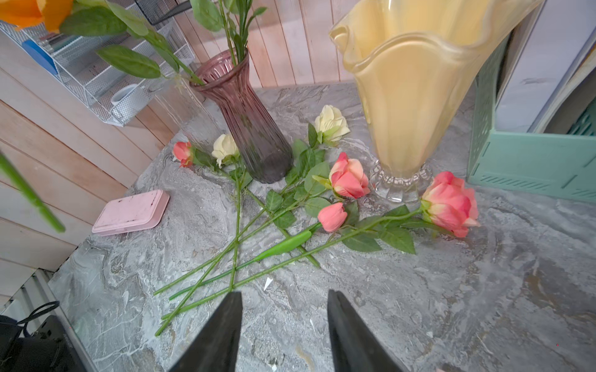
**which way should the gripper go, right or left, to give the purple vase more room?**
right

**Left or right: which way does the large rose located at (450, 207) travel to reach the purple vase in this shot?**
left

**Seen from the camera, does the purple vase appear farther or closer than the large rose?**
farther

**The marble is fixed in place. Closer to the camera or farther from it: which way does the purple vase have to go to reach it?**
closer

